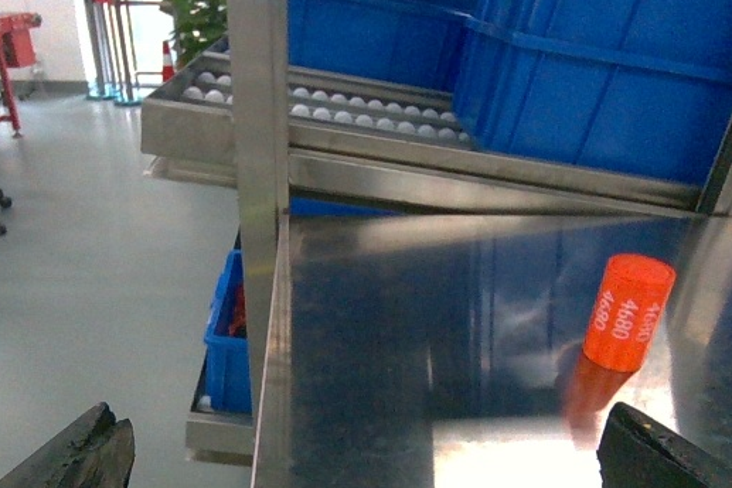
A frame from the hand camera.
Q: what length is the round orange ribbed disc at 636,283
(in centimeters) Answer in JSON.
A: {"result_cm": 9.4}
